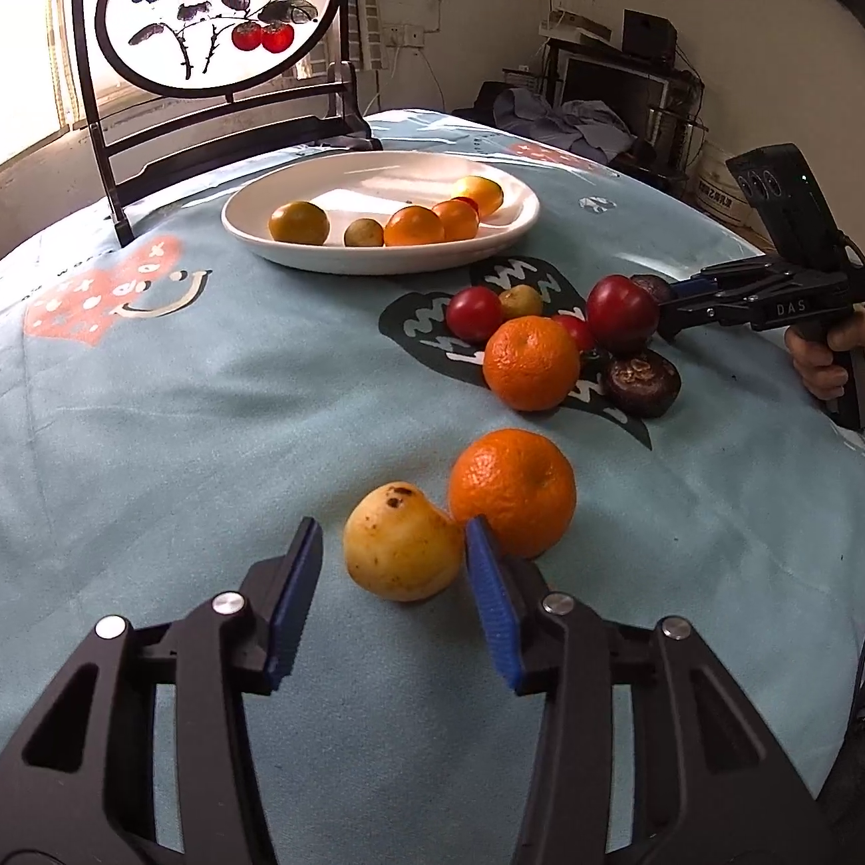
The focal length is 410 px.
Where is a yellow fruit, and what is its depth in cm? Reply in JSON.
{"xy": [402, 551], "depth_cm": 10.9}
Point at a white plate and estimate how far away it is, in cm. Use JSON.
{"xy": [377, 184], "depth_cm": 36.6}
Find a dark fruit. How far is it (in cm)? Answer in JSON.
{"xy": [643, 386], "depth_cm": 17.3}
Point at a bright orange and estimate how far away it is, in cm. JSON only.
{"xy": [514, 478], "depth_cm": 12.1}
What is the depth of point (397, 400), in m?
0.191
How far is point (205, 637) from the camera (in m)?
0.062
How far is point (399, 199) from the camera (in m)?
0.339
